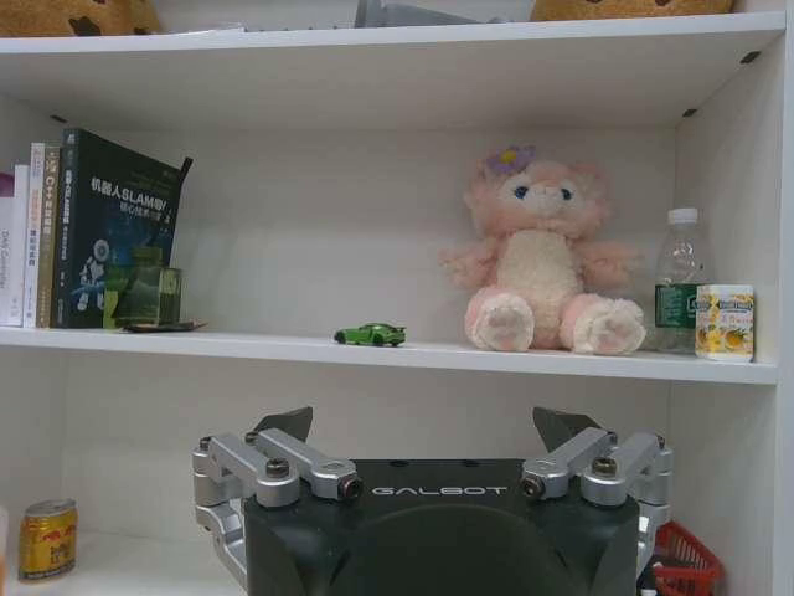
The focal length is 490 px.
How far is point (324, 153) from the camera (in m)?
0.763
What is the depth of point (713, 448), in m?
0.573
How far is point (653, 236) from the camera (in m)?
0.698
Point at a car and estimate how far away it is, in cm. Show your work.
Position in the image: (370, 333)
Edge pixels: (334, 335), (405, 335)
Size in pixels = 405 - 334 = 71 px
Actual size ~ 8.0 cm
Depth = focal length * actual size / size in pixels = 490 * 8.0 / 71 = 55.2 cm
